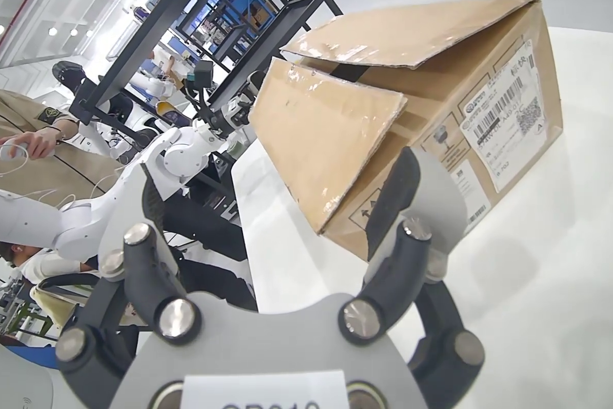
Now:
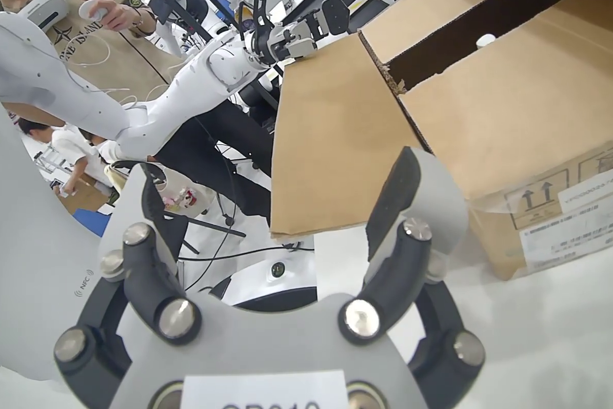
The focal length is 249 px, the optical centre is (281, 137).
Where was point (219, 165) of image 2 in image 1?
hidden
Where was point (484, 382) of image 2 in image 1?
hidden
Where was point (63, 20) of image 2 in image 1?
out of view
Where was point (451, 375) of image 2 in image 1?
on the gripper
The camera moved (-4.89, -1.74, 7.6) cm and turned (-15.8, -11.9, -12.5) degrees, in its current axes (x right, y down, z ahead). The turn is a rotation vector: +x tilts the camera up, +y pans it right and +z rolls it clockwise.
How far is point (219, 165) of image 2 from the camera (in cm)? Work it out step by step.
Same point in image 1: hidden, so can't triangulate
Depth by eye ≈ 93.0 cm
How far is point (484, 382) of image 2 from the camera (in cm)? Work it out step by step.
Same point in image 1: hidden, so can't triangulate
Depth by eye ≈ 18.4 cm
